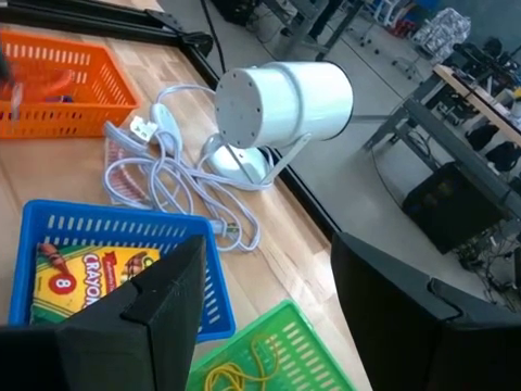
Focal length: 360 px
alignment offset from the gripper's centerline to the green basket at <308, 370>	Right by 4.8 cm; down by 20.6 cm
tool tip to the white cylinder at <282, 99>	30.4 cm
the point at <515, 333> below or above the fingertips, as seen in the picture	Below
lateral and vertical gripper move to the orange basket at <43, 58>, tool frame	Left by 23.7 cm; up by 6.0 cm
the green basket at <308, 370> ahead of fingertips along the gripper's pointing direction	14.7 cm
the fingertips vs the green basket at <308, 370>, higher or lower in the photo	Higher
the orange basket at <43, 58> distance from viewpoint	39.7 cm
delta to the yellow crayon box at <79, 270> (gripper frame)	Left by 13.4 cm; down by 9.1 cm; forward by 13.2 cm
